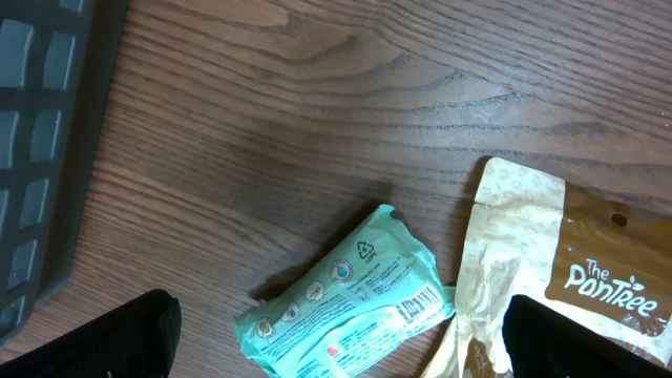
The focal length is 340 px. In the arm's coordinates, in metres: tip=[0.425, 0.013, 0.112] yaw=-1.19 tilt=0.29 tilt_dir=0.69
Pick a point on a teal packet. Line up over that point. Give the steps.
Teal packet: pixel (370, 297)
Where the gripper would land: (353, 210)
Gap right in the image ≈ 0.012 m
Gap up in the image ≈ -0.045 m
Image right, in the arm's axes = (cos(yaw), sin(yaw)) = (cos(-1.19), sin(-1.19)) = (0.372, -0.928)
Image up, in the arm's axes = (-sin(yaw), cos(yaw)) = (0.928, 0.372)
Move = gap right × image right + gap up × image up = 0.012 × (0.372, -0.928) + (-0.045) × (0.928, 0.372) = (-0.037, -0.028) m
Goal = tip + move = (0.425, 0.013) + (-0.037, -0.028) = (0.388, -0.015) m
Distance to move = √((-0.037)² + (-0.028)²) = 0.046 m
Lined up already (within 0.02 m)? 0.046 ≥ 0.02, so no
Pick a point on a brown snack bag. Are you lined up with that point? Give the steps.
Brown snack bag: pixel (570, 248)
Where the gripper would land: (353, 210)
Gap right in the image ≈ 0.113 m
Gap up in the image ≈ -0.008 m
Image right, in the arm's axes = (cos(yaw), sin(yaw)) = (cos(-1.19), sin(-1.19)) = (0.372, -0.928)
Image up, in the arm's axes = (-sin(yaw), cos(yaw)) = (0.928, 0.372)
Move = gap right × image right + gap up × image up = 0.113 × (0.372, -0.928) + (-0.008) × (0.928, 0.372) = (0.035, -0.108) m
Goal = tip + move = (0.425, 0.013) + (0.035, -0.108) = (0.460, -0.095) m
Distance to move = √(0.035² + (-0.108)²) = 0.114 m
Lined up (within 0.02 m)? 0.114 ≥ 0.02, so no
